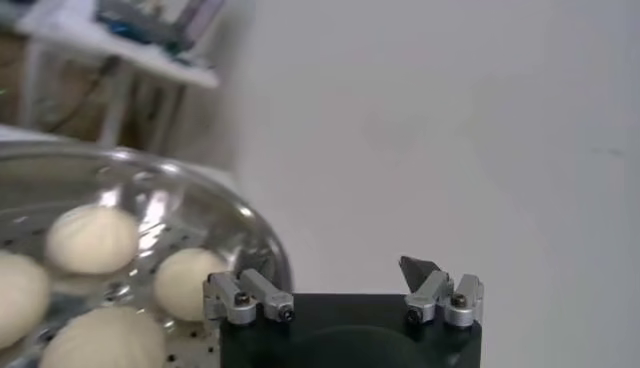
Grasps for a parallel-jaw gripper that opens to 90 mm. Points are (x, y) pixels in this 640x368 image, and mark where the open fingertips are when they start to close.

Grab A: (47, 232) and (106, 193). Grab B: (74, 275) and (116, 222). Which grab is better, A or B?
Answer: B

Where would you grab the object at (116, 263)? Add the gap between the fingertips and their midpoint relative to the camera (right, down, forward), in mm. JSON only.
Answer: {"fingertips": [[42, 232], [143, 252]], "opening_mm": 87, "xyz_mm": [-223, 56, 317]}

